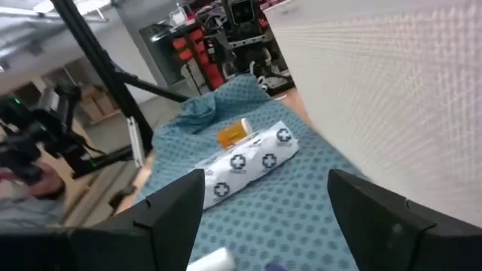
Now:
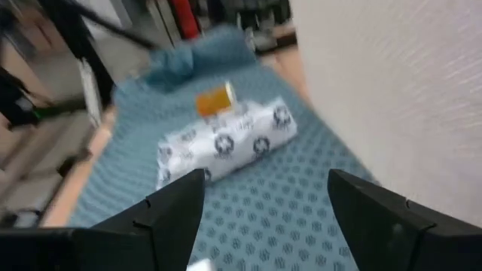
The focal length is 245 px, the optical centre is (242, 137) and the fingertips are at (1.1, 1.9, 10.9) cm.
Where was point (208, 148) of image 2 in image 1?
[225, 166]
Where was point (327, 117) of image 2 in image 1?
[327, 134]
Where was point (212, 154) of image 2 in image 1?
[228, 170]
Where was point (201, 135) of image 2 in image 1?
[220, 158]
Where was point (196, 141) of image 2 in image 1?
[215, 162]
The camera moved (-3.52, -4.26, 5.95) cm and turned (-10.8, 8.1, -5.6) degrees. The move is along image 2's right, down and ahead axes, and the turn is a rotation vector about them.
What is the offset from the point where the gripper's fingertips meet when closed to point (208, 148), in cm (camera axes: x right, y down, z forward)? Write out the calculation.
In image 1: (225, 166)
Lens distortion: small
With the camera's turn undone = (225, 166) rotated by (10.8, -8.1, 5.6) degrees = (189, 116)
Parallax in y = 116 - 148 = -32 px
Pixels from centre = 116 - 137 = -21 px
Depth = (focal length × move down - pixels from centre × move ahead) / parallax = (245 × (-4.26) - (-21) × 5.95) / (-32) = (-1043.7 - (-124.95)) / (-32) = -918.75 / (-32) = 28.7 cm
Right of the camera = (x - centre x) × depth / focal length = (208 - 242) × 28.7 / 245 = -4.0 cm
Down from the camera = (y - centre y) × depth / focal length = (148 - 137) × 28.7 / 245 = 1.3 cm
From the fingertips = (right, down, depth) - fingertips = (-4.0, 1.3, 28.7) - (1.1, 1.9, 10.9) = (-5.1, -0.6, 17.8) cm
Would the fingertips close on that exact spot? no
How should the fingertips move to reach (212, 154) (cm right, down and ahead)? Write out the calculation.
In image 1: (228, 170)
Lens distortion: small
With the camera's turn undone = (228, 170) rotated by (10.8, -8.1, 5.6) degrees = (192, 121)
Parallax in y = 121 - 154 = -33 px
Pixels from centre = 121 - 137 = -16 px
Depth = (focal length × move down - pixels from centre × move ahead) / parallax = (245 × (-4.26) - (-16) × 5.95) / (-33) = (-1043.7 - (-95.2)) / (-33) = -948.5 / (-33) = 28.7 cm
Right of the camera = (x - centre x) × depth / focal length = (212 - 242) × 28.7 / 245 = -3.5 cm
Down from the camera = (y - centre y) × depth / focal length = (154 - 137) × 28.7 / 245 = 2.0 cm
From the fingertips = (right, down, depth) - fingertips = (-3.5, 2.0, 28.7) - (1.1, 1.9, 10.9) = (-4.6, 0.1, 17.8) cm
Would the fingertips close on that exact spot? no
